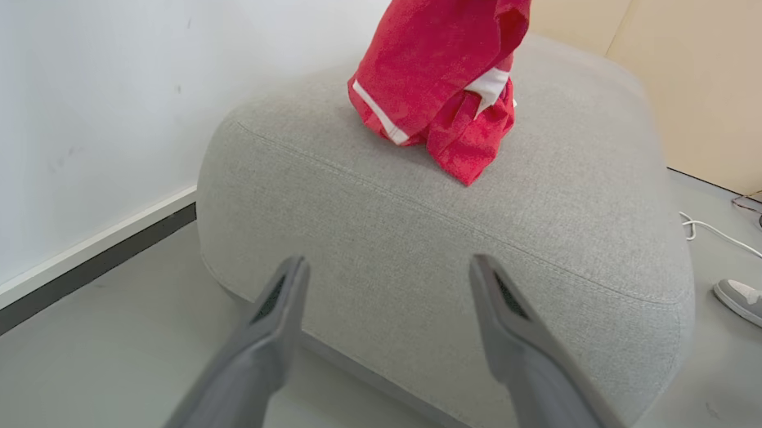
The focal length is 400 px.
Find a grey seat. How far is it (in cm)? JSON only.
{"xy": [576, 211], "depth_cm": 37.1}
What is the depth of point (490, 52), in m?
0.307
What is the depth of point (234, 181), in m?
0.426
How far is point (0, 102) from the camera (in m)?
0.411
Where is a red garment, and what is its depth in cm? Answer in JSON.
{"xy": [441, 63], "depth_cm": 32.9}
